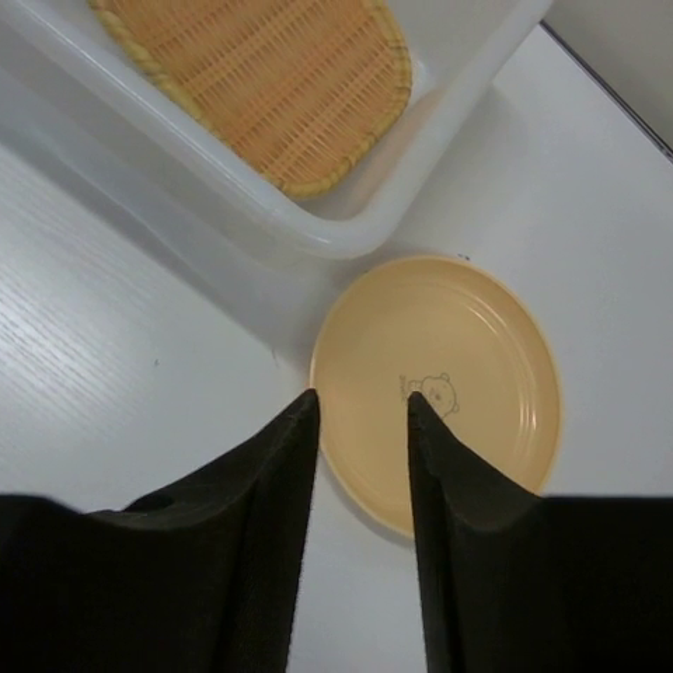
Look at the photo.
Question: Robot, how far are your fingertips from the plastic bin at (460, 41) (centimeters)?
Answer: About 41.2 centimetres.

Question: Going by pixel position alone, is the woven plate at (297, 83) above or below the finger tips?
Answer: Above.

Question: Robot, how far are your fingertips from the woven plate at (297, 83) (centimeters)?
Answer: About 30.4 centimetres.

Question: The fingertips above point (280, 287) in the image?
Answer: No.

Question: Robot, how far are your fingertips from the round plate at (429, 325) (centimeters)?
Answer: About 26.5 centimetres.

